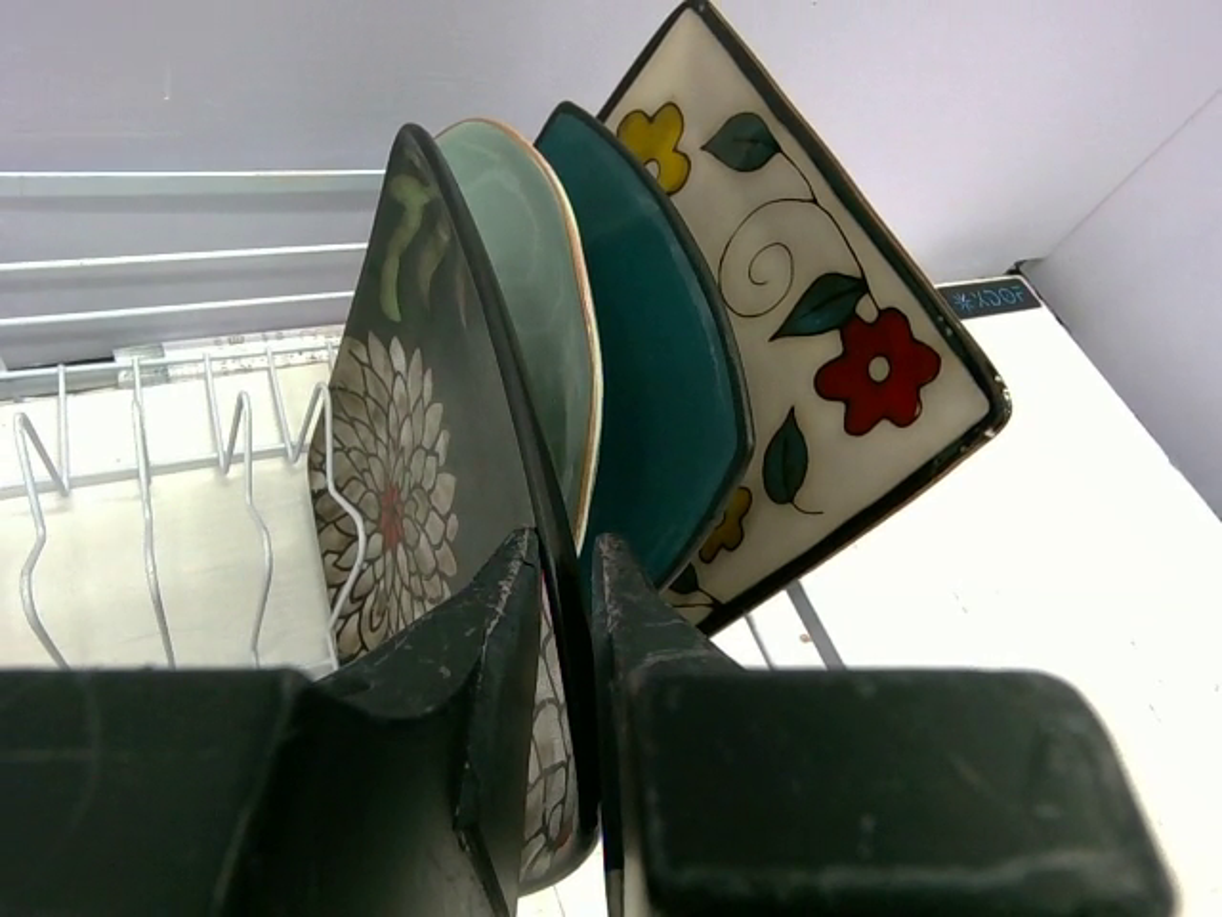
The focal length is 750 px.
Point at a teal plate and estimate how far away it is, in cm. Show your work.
Pixel: (676, 415)
Opposite edges: (627, 151), (679, 568)
Apparent size = sqrt((679 - 627)^2 + (568 - 151)^2) = 420 px
Physical size: about 14.2 cm
Distance = focal length * physical size / apparent size = 750 * 14.2 / 420 = 25.4 cm
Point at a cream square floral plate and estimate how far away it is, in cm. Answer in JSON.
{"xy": [871, 390], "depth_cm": 23.4}
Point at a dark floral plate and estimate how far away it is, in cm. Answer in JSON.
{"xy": [443, 469], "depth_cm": 21.0}
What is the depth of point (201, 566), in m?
0.324
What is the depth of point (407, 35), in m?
0.298
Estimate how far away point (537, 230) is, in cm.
21.9
